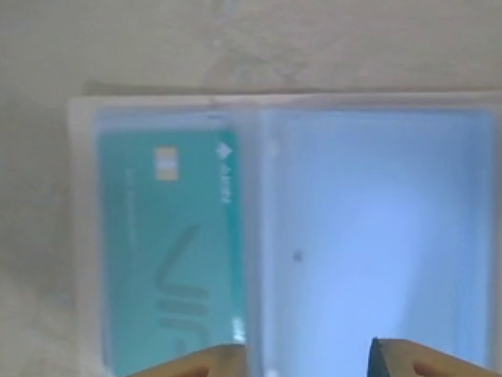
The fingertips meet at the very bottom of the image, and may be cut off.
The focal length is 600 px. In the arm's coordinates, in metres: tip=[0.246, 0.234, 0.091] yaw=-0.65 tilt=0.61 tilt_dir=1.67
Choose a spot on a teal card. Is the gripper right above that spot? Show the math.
Teal card: at (168, 180)
Going straight down, the gripper lands at: (434, 269)
Gap right in the picture: about -0.089 m
Gap up in the picture: about 0.021 m
Picture right, in the arm's axes = (cos(yaw), sin(yaw)) = (cos(-0.65), sin(-0.65)) = (0.796, -0.605)
Picture up, in the arm's axes = (-sin(yaw), cos(yaw)) = (0.605, 0.796)
Move = gap right * picture right + gap up * picture up = -0.089 * (0.796, -0.605) + 0.021 * (0.605, 0.796) = (-0.058, 0.071) m
Target = tip + move = (0.246, 0.234) + (-0.058, 0.071) = (0.188, 0.305) m
Length of the move = sqrt((-0.058)^2 + 0.071^2) = 0.092 m
Lined up (within 0.02 m)? 0.092 >= 0.02, so no
